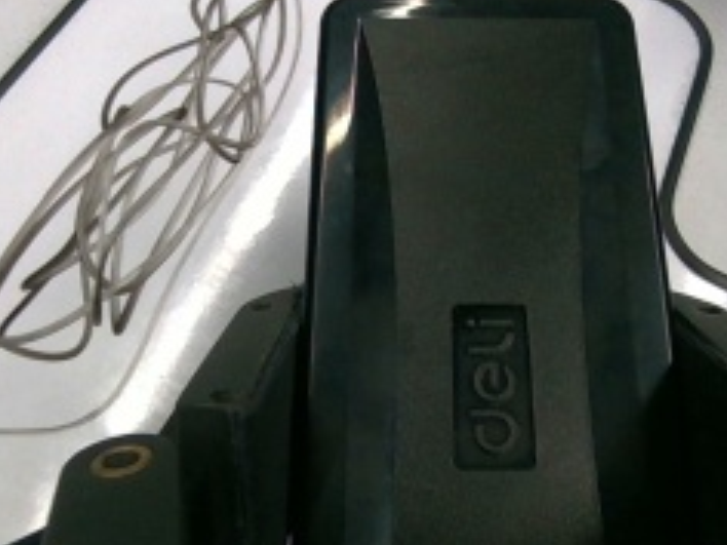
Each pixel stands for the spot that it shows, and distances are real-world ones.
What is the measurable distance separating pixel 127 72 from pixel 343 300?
0.12m

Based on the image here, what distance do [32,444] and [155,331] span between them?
3.2 centimetres

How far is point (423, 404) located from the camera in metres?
0.07

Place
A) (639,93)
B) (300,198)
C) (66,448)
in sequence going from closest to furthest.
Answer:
(639,93) < (66,448) < (300,198)

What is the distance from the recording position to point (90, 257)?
0.15 meters

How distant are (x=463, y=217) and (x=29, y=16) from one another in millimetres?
159

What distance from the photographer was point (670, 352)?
75 millimetres

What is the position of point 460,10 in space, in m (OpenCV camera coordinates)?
(0.014, -0.036, 0.093)

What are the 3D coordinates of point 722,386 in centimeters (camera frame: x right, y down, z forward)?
(3.8, 1.2, 6.7)

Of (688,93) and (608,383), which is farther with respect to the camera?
(688,93)

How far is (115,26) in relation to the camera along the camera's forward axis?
0.18m

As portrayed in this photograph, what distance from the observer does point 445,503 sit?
0.07 m

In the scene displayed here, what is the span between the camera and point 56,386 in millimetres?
143

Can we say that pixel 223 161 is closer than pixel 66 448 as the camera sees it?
No

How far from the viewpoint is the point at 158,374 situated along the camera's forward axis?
14.4cm

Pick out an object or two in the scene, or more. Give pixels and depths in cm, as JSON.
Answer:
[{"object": "black whiteboard eraser", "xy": [482, 343], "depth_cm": 7.6}]

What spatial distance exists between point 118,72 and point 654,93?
14.0cm

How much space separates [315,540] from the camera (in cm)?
6.9
